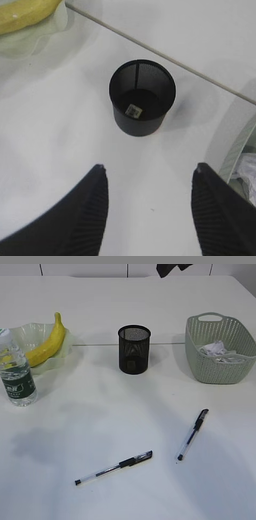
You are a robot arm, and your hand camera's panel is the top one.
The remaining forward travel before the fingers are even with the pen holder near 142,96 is 0.30m.
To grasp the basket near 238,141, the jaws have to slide right.
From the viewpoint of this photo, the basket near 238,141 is 0.37m away.
